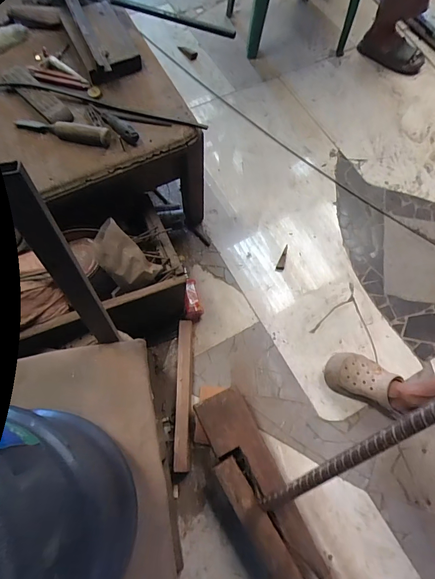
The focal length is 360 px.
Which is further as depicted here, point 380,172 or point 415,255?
point 380,172

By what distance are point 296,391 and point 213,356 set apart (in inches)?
9.87

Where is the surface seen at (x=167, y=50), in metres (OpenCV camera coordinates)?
(-0.210, -1.013, 1.506)

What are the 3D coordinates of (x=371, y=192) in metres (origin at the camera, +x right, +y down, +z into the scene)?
(0.552, -0.347, 1.273)

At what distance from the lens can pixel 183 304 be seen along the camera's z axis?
3.384 ft

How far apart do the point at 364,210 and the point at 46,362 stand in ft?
3.677

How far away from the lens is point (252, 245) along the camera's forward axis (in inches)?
45.73

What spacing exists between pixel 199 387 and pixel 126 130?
0.666m

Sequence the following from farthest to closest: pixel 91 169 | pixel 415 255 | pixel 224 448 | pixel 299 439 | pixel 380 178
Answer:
pixel 380 178 → pixel 415 255 → pixel 299 439 → pixel 224 448 → pixel 91 169

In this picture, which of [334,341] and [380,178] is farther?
[380,178]

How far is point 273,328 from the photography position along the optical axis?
105.6cm

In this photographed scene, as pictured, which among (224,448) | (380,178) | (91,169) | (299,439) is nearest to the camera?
(91,169)

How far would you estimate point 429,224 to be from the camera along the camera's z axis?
122.7 cm

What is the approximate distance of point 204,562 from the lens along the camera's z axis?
84.6cm

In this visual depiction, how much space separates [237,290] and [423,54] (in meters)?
1.403

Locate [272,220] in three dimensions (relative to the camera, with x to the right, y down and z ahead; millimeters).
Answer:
(186, -232, 1202)

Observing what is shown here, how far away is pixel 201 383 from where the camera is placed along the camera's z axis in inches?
38.99

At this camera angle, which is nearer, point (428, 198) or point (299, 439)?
point (299, 439)

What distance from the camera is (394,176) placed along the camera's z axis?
4.284 feet

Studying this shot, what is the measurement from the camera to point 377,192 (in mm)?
1276

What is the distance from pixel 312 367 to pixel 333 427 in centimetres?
16.7

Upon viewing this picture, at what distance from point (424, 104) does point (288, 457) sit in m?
1.481

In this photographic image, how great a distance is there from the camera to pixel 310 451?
0.935 m
